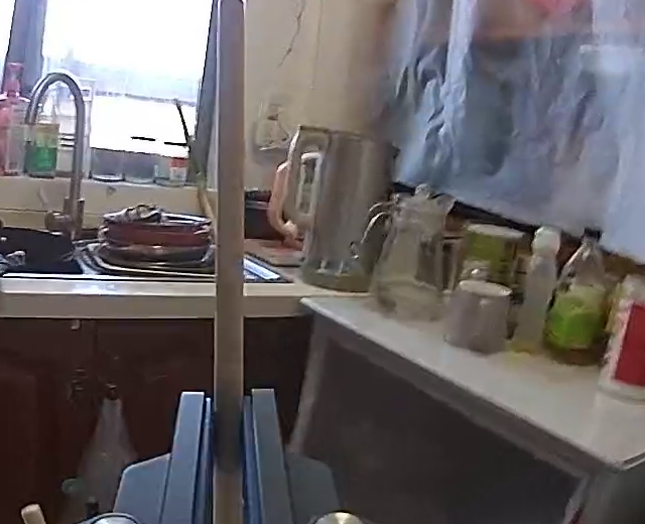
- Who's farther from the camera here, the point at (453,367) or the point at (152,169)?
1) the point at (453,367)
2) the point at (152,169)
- 2
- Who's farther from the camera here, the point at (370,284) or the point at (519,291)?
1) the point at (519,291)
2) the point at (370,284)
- 2
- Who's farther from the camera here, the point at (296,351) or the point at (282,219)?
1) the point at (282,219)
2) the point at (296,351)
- 1
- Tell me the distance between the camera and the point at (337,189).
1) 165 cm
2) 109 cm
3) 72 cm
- 2
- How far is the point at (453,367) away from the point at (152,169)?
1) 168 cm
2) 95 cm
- 2
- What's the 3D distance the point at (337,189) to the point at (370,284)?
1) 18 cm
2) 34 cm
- 1
